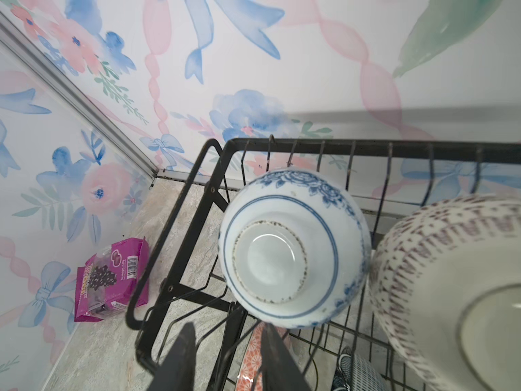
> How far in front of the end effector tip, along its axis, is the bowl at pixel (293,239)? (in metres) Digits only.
0.051
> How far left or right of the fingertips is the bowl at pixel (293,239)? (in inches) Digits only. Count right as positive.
1.4
